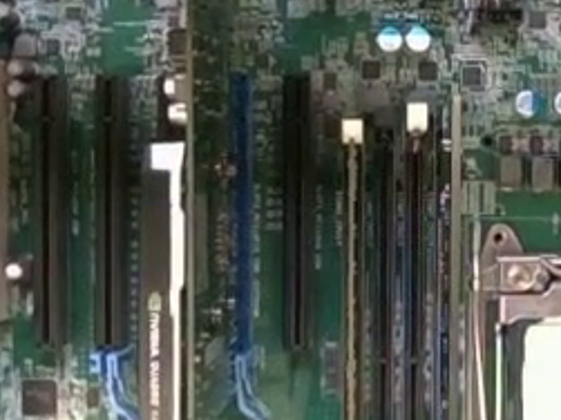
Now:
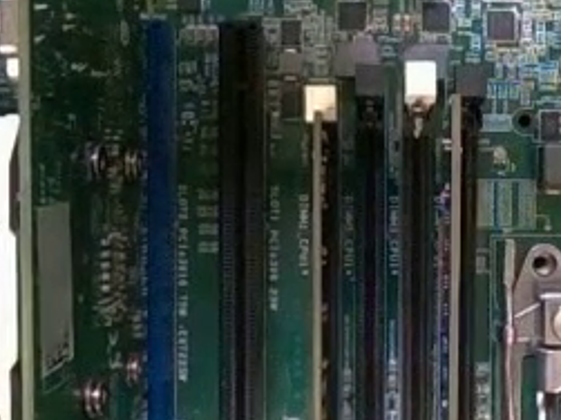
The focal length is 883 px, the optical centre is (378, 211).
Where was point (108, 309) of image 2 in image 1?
[220, 261]
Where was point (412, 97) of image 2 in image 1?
[412, 126]
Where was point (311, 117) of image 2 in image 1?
[347, 140]
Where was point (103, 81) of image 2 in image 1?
[220, 118]
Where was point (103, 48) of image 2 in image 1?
[219, 98]
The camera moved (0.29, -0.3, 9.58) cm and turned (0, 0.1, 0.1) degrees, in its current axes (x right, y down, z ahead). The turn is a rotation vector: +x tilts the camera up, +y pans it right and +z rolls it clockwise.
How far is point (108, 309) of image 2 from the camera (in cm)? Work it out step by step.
In image 1: (220, 261)
Lens distortion: small
Without the rotation = (220, 261) rotated by (0, -0.1, -0.1) degrees = (218, 261)
Shift in x = 218 - 108 = 110 px
Pixels from centre = 218 - 378 = -160 px
Depth = (focal length · move right - pixels from centre · move ahead) / shift = (883 · 0.29 - (-160) · 9.58) / 110 = (256.07 - (-1532.8)) / 110 = 1788.87 / 110 = 16.3 cm
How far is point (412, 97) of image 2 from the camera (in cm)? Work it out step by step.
In image 1: (412, 126)
Lens distortion: small
Without the rotation = (412, 126) rotated by (0, -0.1, -0.1) degrees = (410, 126)
Shift in y = 126 - 97 = 29 px
Pixels from centre = 126 - 211 = -85 px
Depth = (focal length · move down - pixels from centre · move ahead) / shift = (883 · (-0.3) - (-85) · 9.58) / 29 = (-264.9 - (-814.3)) / 29 = 549.4 / 29 = 18.9 cm
